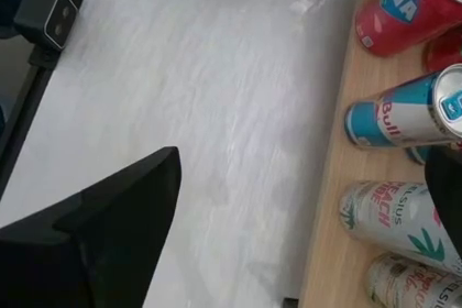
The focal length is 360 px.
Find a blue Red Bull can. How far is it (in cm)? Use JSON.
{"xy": [437, 110], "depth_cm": 23.1}
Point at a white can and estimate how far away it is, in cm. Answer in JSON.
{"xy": [389, 218], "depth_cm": 26.1}
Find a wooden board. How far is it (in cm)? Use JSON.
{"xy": [341, 254], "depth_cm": 33.0}
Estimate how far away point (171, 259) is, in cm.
33.2
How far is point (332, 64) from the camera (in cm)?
41.1
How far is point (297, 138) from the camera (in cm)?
38.5
